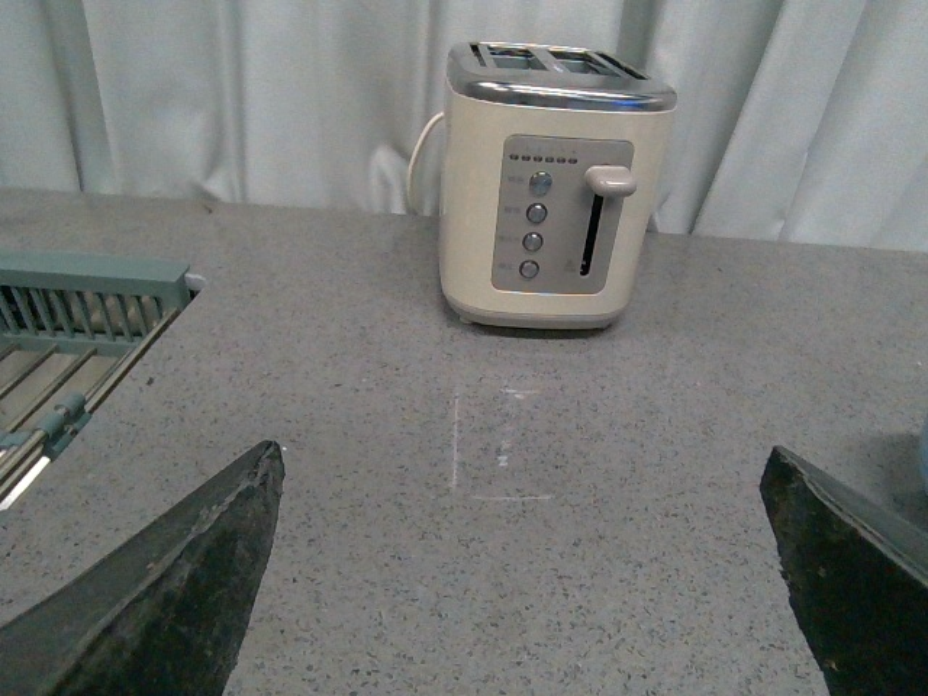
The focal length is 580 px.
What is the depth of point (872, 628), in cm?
7.4
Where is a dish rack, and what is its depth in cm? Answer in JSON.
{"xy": [81, 315], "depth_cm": 53.5}
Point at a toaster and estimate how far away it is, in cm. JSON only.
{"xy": [558, 129], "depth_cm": 36.7}
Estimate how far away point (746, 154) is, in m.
0.618
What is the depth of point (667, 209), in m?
0.672
